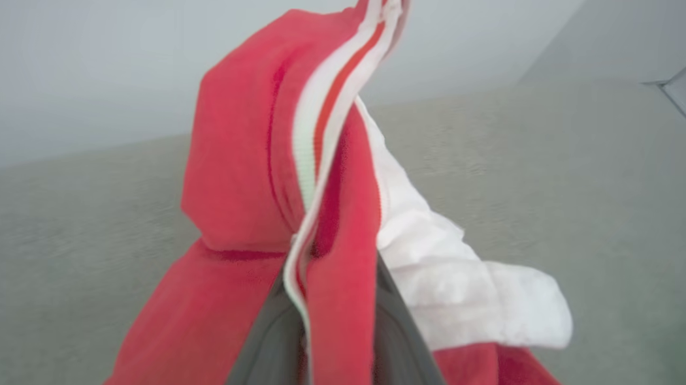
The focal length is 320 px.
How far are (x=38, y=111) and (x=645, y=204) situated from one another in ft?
2.11

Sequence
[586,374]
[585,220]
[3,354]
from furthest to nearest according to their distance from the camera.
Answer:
1. [585,220]
2. [586,374]
3. [3,354]

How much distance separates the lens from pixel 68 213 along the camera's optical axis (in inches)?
8.87

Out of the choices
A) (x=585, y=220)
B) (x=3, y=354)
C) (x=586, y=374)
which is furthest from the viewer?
(x=585, y=220)

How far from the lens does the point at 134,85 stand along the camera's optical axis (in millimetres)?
307

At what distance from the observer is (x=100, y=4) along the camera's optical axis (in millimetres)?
240

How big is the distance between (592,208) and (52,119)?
0.56 metres

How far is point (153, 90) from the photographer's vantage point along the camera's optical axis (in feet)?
1.05

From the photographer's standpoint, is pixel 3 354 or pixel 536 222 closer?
pixel 3 354

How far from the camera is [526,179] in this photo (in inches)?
12.95

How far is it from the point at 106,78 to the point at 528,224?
16.44 inches

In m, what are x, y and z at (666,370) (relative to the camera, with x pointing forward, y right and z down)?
(0.256, 0.273, 0.151)

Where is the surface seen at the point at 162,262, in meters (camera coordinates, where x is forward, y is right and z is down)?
(0.218, -0.125, 0.049)

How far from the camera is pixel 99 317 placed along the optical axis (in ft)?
0.64

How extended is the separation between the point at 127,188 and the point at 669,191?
1.906 ft

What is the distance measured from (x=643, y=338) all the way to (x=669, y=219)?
168 mm

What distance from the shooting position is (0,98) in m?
0.27

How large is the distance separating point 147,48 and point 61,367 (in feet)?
0.84

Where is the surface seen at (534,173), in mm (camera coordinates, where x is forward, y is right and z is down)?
(336, 200, -20)

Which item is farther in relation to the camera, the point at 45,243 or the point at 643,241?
the point at 643,241

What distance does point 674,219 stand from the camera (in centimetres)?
35.2

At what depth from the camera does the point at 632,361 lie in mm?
252

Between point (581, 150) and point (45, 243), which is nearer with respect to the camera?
point (45, 243)
